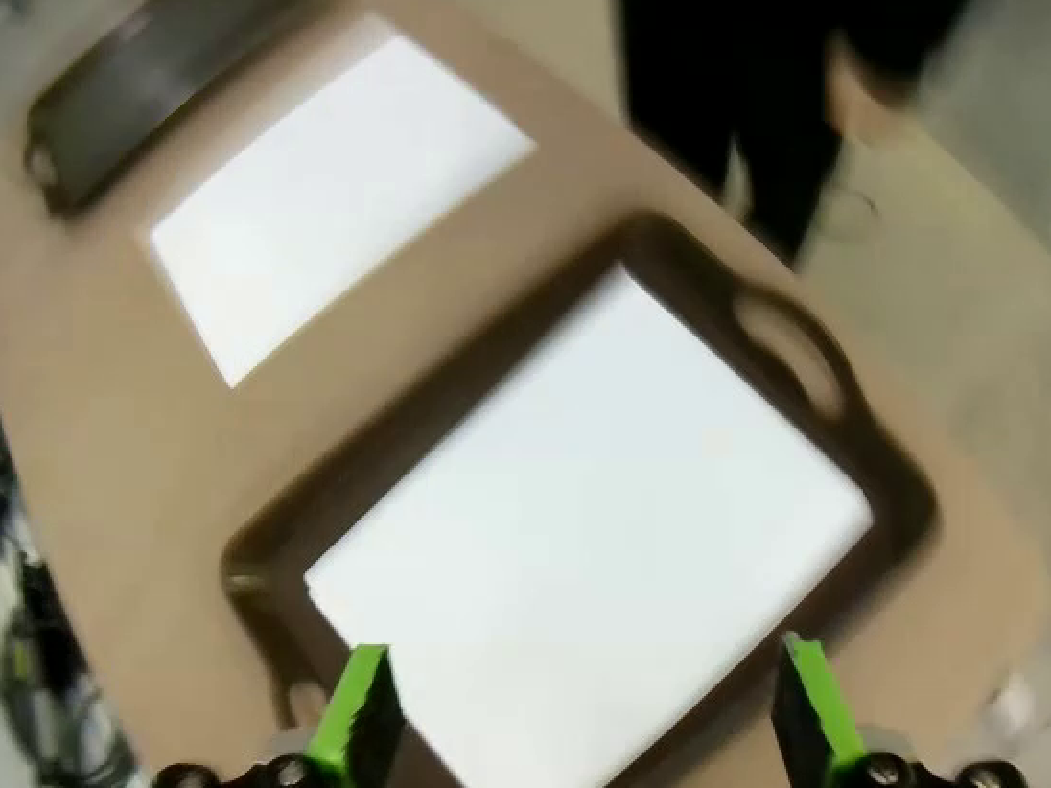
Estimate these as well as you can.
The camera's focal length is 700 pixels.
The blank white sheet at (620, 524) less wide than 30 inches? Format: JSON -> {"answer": true}
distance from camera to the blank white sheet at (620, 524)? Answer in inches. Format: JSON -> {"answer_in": 17.0}
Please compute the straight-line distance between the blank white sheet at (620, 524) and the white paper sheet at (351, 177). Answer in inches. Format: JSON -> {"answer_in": 14.0}
